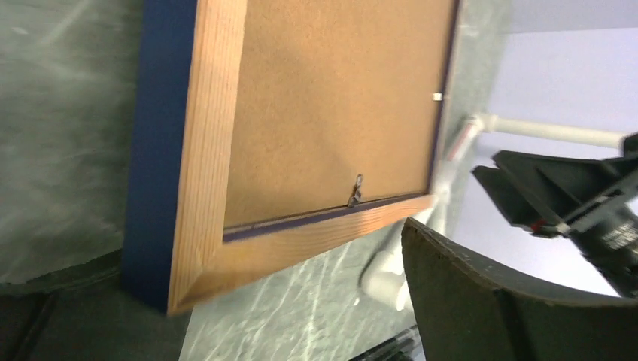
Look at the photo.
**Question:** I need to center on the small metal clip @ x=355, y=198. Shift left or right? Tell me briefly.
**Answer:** Hmm, right.

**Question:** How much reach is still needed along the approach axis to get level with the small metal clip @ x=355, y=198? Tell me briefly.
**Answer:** Close to 6.8 cm.

